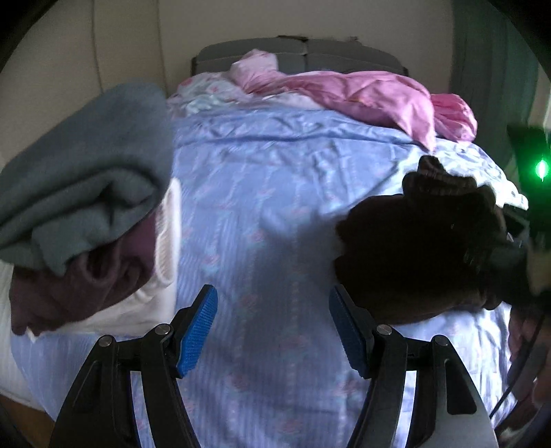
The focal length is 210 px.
Is pixel (261, 166) more distant from the camera than 210 millimetres? yes
Compared with pixel (249, 381), is the sheet @ (276, 193) closer to the camera? no
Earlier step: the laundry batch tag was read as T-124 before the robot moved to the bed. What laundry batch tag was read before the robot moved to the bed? T-124
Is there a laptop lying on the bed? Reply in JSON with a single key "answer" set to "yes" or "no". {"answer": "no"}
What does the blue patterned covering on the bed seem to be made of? Woven fabric
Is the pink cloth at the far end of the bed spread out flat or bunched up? The pink cloth is bunched up.
distance from camera to the spot @ (413, 248)? Report lengths in mm. Number only. 163
Could you check if the pink blanket @ (362, 97) is closer to the camera than 400 millimetres? no
